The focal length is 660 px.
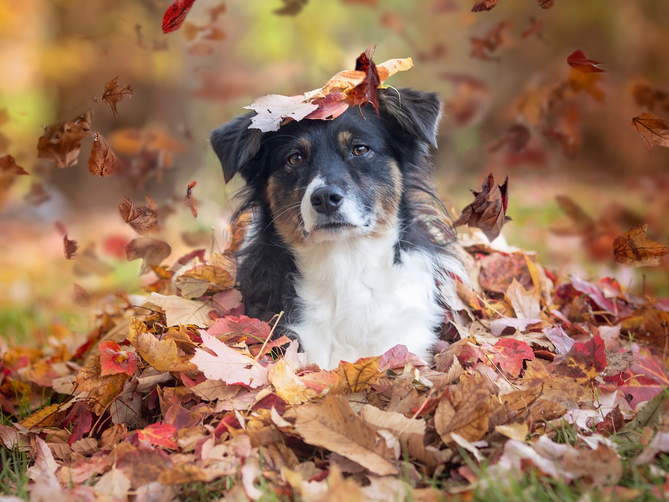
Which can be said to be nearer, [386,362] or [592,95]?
[386,362]

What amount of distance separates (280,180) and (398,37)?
551 cm

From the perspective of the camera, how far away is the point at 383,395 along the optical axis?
2.26m

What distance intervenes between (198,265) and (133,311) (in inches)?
17.0

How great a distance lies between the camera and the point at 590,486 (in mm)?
1781

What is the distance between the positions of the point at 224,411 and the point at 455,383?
0.81 meters

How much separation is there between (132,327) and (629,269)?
4.27 metres

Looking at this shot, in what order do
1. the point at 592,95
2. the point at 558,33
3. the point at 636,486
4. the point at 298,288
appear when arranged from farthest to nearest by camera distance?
the point at 558,33, the point at 592,95, the point at 298,288, the point at 636,486

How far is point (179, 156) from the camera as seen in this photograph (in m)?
5.92

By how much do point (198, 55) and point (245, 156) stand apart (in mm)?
2596

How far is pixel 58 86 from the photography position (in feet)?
32.6

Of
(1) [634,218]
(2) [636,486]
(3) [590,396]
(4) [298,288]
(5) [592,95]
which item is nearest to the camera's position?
(2) [636,486]

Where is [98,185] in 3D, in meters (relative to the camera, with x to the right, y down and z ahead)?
(-3.73, -1.04, 10.17)

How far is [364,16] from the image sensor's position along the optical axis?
805cm

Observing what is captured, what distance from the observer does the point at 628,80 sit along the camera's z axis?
10330mm

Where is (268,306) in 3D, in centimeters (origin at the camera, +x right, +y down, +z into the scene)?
(-28, 23, 278)

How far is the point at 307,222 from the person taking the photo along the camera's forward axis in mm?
2651

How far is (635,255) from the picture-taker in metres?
2.55

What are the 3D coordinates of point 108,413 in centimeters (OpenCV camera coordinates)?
(-84, 60, 240)

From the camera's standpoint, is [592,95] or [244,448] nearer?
[244,448]

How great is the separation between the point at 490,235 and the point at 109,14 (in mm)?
5643

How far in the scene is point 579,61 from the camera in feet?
7.29

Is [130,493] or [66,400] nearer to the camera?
[130,493]
